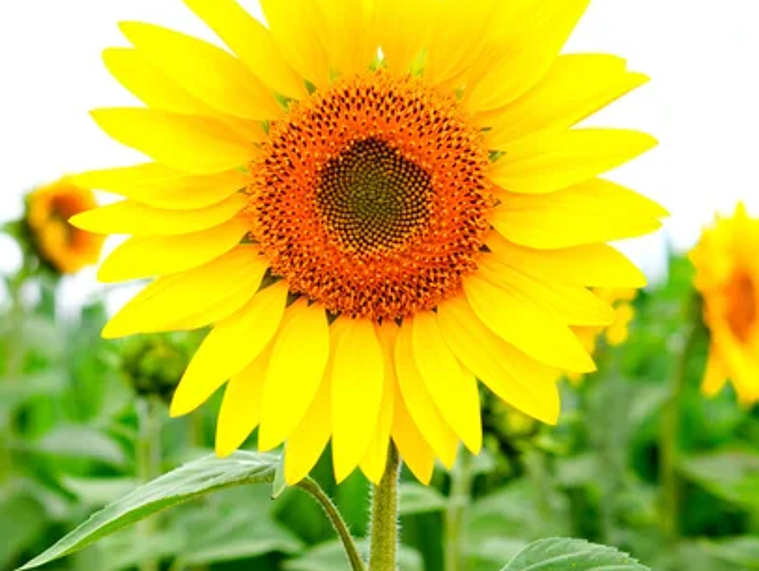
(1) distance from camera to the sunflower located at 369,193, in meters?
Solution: I'd estimate 0.782 m.
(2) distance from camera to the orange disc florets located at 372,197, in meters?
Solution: I'd estimate 0.782 m.
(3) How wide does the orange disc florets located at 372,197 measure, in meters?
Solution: It measures about 0.090 m.
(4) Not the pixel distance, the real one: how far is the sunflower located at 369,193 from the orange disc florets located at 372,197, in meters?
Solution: About 0.002 m, straight-line.
